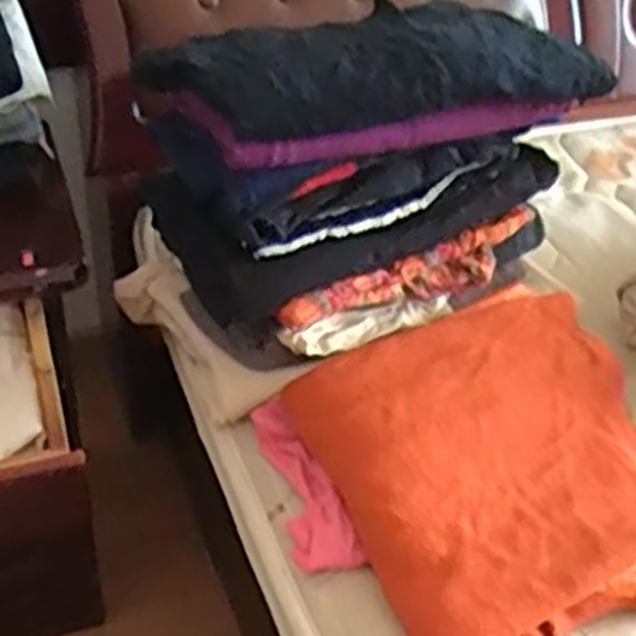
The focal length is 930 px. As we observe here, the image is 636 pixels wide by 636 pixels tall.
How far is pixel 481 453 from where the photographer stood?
29.78 inches

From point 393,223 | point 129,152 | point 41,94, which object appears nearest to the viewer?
point 393,223

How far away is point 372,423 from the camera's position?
2.496 feet

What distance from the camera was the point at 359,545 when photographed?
2.389 feet

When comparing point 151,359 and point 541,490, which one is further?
point 151,359

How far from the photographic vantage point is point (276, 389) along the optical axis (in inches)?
33.57

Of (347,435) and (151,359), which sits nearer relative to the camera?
(347,435)

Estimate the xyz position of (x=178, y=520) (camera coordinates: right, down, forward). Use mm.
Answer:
(-221, 319, 1479)

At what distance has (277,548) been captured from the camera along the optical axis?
0.764 meters

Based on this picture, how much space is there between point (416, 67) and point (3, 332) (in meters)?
0.472

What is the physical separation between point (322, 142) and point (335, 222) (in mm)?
89

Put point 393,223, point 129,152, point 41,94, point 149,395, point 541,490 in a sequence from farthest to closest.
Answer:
point 149,395 → point 129,152 → point 41,94 → point 393,223 → point 541,490

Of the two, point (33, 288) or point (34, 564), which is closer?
point (33, 288)

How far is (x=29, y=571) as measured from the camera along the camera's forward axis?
106.2 centimetres

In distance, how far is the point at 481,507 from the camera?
2.357 feet

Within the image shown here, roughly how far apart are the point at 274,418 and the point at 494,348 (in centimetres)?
20.5

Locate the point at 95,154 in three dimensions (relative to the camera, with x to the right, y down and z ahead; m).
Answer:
(-0.292, -0.216, 1.202)

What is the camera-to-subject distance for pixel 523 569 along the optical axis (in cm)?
67.9

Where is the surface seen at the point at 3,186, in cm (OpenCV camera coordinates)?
(-36.6, -15.3, 106.3)

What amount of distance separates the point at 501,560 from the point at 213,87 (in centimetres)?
45.8

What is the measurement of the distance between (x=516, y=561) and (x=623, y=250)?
61.0cm

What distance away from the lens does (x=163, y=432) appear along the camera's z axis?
1.493 meters

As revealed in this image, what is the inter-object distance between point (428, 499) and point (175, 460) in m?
0.842
